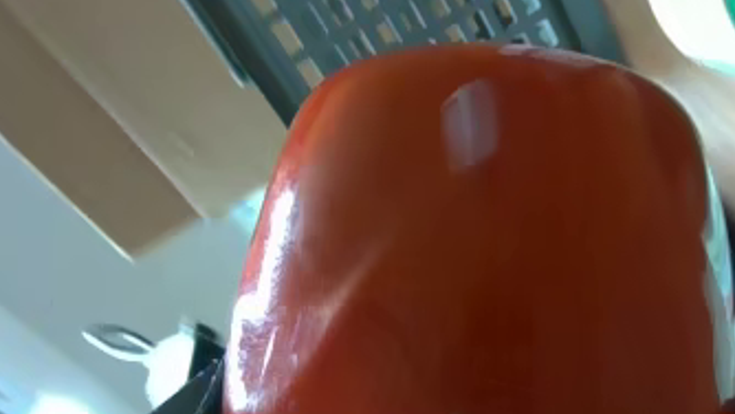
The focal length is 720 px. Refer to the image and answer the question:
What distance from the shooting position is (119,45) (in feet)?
2.81

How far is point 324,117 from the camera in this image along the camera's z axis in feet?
0.28

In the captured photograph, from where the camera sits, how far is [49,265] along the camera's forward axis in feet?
7.04

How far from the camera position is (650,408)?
6.8 cm

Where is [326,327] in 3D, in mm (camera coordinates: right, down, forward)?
(-4, 12, 75)

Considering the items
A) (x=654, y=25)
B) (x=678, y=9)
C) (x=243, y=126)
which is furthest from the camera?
(x=243, y=126)

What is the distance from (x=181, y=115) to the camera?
91.7 cm

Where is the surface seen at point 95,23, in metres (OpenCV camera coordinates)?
(-0.305, -0.210, 0.841)

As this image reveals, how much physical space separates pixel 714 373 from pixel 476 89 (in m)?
0.04

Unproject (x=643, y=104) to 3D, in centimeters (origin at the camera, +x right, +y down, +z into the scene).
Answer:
(3.2, -1.2, 7.9)

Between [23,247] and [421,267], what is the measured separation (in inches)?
88.02

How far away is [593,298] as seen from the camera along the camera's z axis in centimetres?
7.0

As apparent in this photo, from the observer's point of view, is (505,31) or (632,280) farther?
(505,31)

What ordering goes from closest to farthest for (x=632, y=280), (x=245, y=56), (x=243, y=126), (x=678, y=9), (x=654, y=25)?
(x=632, y=280)
(x=678, y=9)
(x=654, y=25)
(x=245, y=56)
(x=243, y=126)

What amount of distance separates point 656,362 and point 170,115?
2.948 ft

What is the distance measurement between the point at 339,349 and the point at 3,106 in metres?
0.95

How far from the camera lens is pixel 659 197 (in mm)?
75

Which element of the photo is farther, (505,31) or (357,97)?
(505,31)

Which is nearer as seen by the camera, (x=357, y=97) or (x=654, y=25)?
(x=357, y=97)

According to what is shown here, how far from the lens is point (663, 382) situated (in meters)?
0.07

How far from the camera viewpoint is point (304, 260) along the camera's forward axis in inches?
3.06
